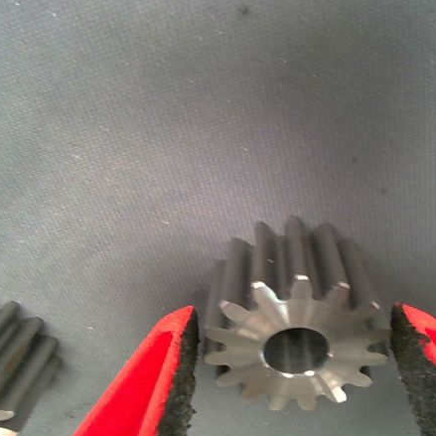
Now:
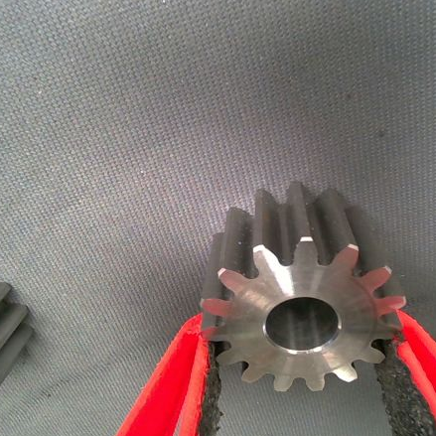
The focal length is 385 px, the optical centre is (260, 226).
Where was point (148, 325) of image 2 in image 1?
hidden
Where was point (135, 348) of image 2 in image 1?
hidden
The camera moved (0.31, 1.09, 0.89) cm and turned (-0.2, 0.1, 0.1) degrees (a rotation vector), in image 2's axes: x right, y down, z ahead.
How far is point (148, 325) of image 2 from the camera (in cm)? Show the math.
Match in image 1: hidden, so can't triangulate
Estimated depth ~ 10.8 cm
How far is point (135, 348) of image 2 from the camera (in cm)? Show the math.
Match in image 1: hidden, so can't triangulate
Estimated depth ~ 11.2 cm
